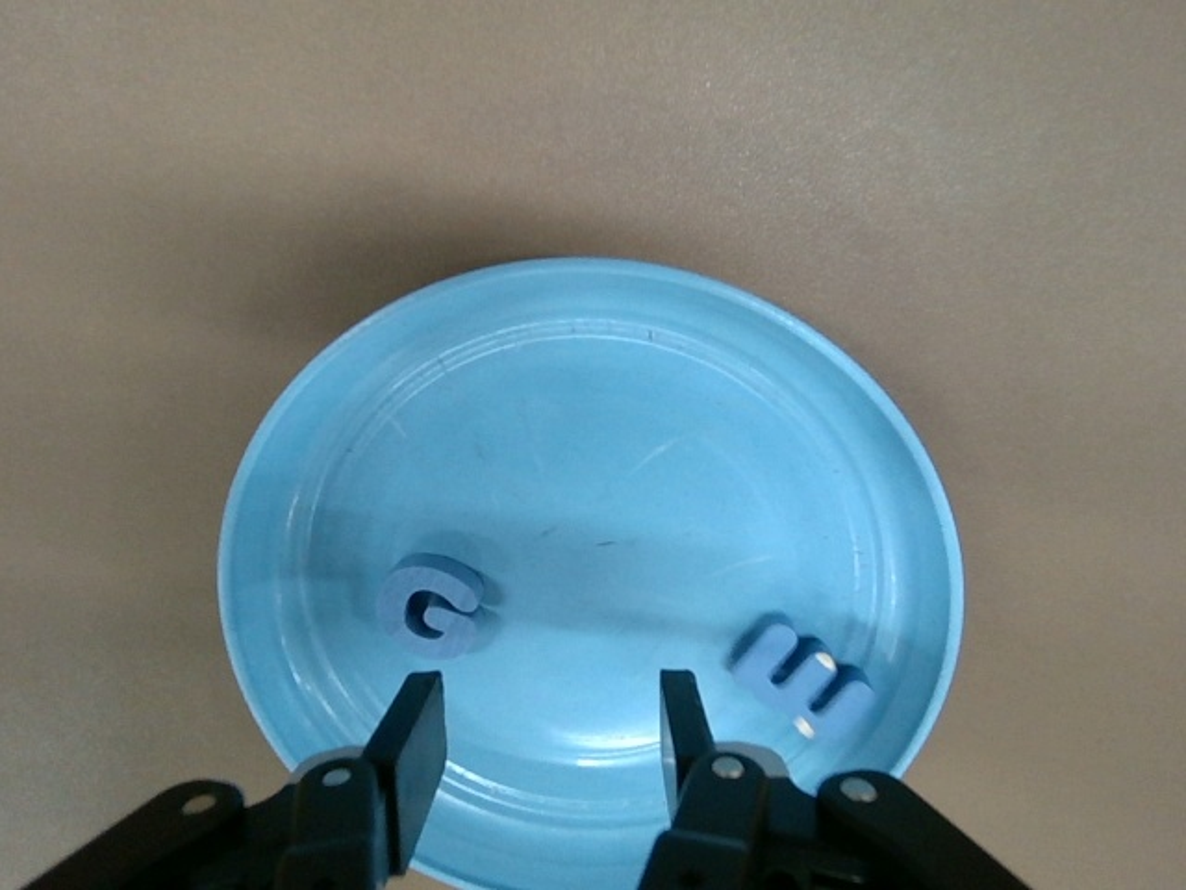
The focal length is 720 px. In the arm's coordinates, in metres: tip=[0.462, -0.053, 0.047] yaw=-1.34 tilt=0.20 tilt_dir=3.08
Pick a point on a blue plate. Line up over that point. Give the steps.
Blue plate: pixel (660, 468)
Where the gripper would land: (568, 603)
Error right in the image ~ 0.026 m
Error up in the image ~ 0.042 m
Image right, in the arm's axes = (cos(yaw), sin(yaw)) = (cos(-1.34), sin(-1.34)) = (0.229, -0.973)
Image up, in the arm's axes = (-sin(yaw), cos(yaw)) = (0.973, 0.229)
Move = error right * image right + error up * image up = 0.026 * (0.229, -0.973) + 0.042 * (0.973, 0.229) = (0.047, -0.016) m
Goal = tip + move = (0.462, -0.053) + (0.047, -0.016) = (0.509, -0.069) m
Distance to move = sqrt(0.047**2 + (-0.016)**2) = 0.050 m
Lined up before the move (within 0.02 m)? 0.050 >= 0.02, so no
